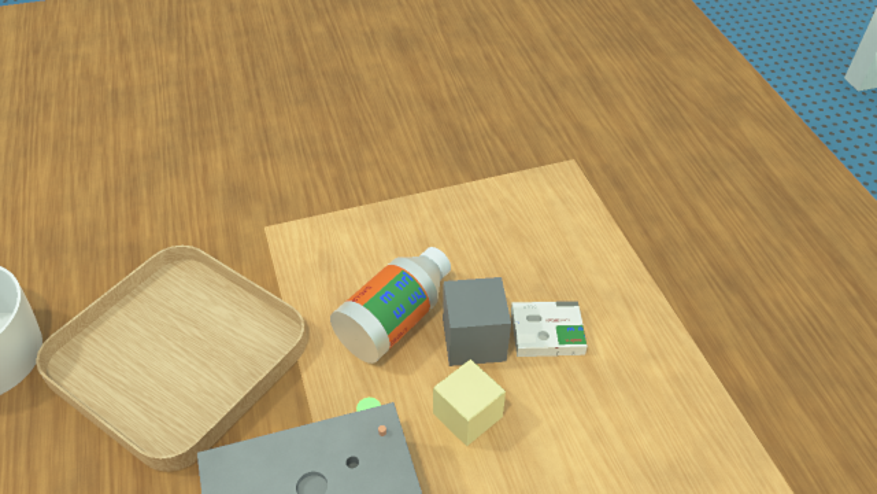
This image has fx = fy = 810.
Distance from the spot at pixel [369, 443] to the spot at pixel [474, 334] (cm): 13.9
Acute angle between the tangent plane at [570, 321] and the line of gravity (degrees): 90
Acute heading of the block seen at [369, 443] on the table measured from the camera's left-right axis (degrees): 17
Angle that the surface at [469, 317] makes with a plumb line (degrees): 90
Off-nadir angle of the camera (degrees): 42
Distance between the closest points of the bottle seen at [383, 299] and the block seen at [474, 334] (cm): 0.6
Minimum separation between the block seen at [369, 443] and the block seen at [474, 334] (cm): 8.5
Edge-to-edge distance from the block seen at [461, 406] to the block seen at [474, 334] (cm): 2.2
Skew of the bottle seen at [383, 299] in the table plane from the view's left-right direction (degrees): 51
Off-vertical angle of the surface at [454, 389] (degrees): 90
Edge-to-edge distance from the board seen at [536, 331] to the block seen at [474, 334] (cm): 1.0
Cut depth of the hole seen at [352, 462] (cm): 1.0
